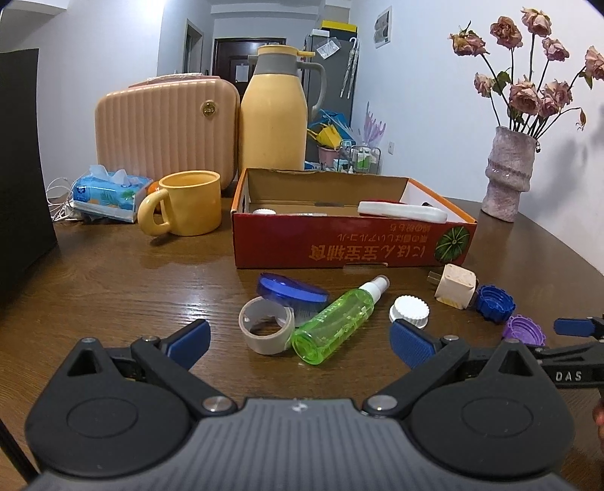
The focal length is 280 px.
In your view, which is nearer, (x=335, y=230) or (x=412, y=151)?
(x=335, y=230)

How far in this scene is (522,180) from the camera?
20.79 inches

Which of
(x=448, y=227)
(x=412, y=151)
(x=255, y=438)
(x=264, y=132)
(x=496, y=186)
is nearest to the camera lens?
(x=255, y=438)

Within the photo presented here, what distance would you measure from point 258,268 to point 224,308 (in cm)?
7.8

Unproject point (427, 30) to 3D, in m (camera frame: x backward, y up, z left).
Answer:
(-1.134, 1.285, -0.737)

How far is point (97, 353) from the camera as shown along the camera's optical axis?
2.81 inches

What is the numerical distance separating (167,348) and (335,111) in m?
3.12

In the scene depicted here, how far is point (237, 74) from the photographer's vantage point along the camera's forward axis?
3856 millimetres

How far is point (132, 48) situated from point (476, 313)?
3096mm

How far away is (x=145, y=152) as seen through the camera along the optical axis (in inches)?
18.27

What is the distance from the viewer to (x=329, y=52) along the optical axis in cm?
243.4

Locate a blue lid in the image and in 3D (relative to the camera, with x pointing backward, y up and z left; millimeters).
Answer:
(291, 290), at (-229, -31, 8)

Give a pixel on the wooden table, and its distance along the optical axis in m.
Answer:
[151, 287], 0.280 m

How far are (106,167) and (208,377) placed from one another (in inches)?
19.71

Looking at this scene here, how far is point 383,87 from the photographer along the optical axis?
1.91m

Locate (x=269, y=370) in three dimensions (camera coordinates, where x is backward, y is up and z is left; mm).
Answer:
(-206, -92, 25)

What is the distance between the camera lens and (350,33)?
2.39m

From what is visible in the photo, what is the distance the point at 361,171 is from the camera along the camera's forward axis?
1.98 metres

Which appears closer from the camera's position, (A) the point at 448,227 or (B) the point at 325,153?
(A) the point at 448,227

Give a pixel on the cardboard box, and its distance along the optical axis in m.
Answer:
[351, 246], 0.326 m
